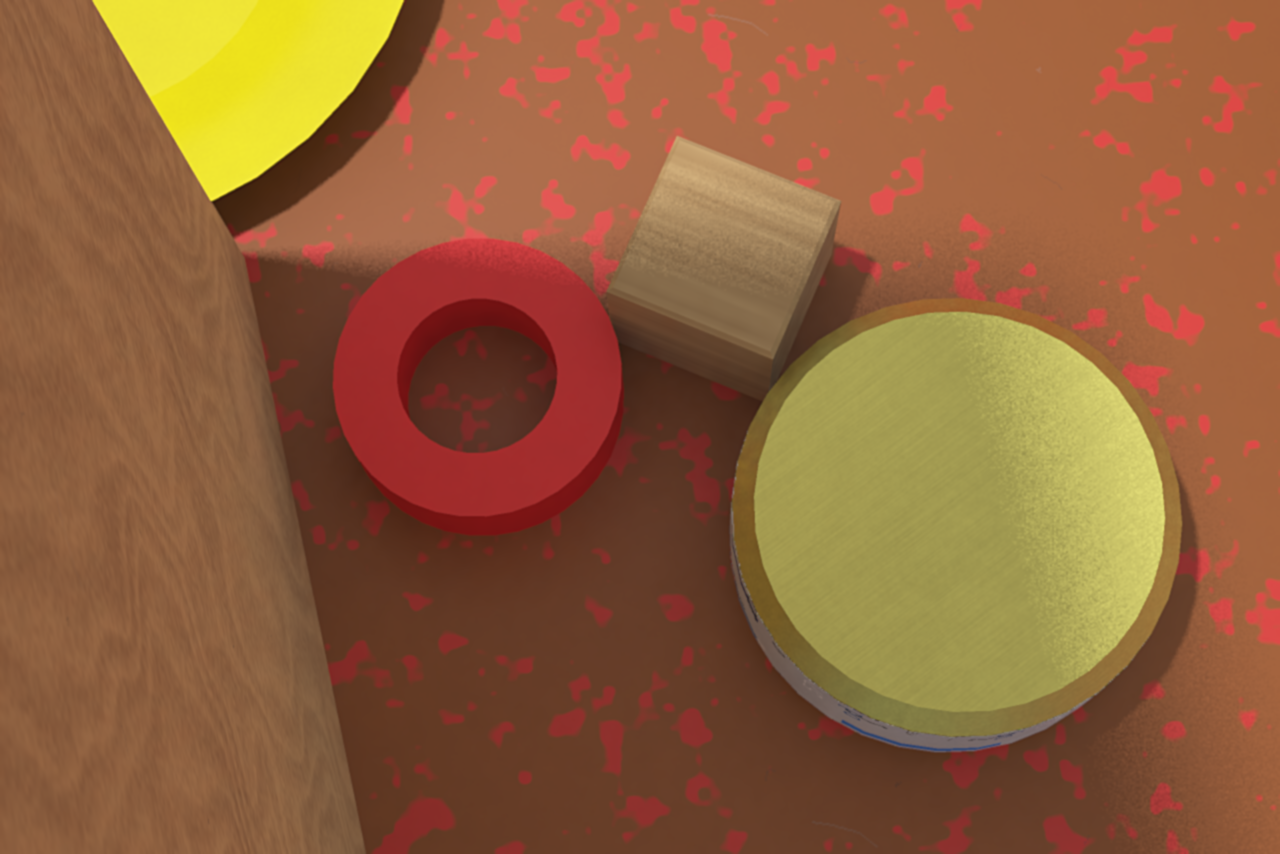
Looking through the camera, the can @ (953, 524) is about 430 millimeters away.
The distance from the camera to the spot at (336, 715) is 457 millimeters.
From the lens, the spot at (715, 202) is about 447 millimeters away.
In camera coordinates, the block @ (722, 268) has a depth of 444 millimeters.
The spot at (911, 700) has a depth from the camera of 422 millimeters.
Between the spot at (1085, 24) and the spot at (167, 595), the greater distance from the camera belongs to the spot at (1085, 24).
